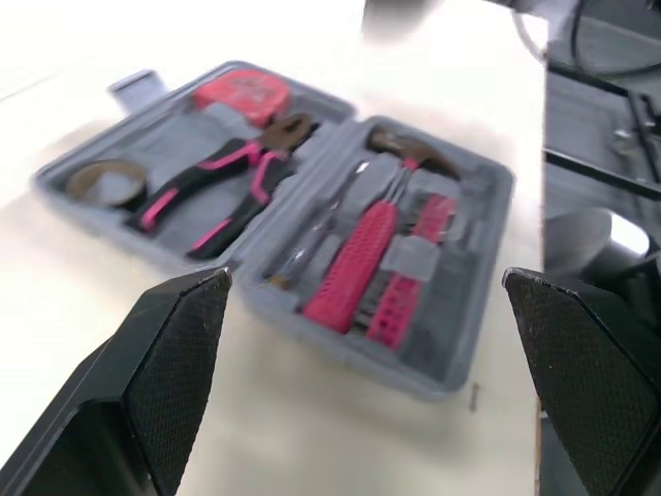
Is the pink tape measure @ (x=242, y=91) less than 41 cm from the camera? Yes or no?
Yes.
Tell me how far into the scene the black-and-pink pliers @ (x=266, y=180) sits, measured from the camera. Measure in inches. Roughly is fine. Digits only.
10
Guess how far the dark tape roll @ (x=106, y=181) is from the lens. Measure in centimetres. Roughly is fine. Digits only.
24
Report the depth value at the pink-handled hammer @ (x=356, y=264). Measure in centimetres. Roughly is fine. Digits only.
22
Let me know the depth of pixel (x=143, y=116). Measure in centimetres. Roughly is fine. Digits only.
27
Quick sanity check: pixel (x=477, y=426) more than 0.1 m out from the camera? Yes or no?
Yes.
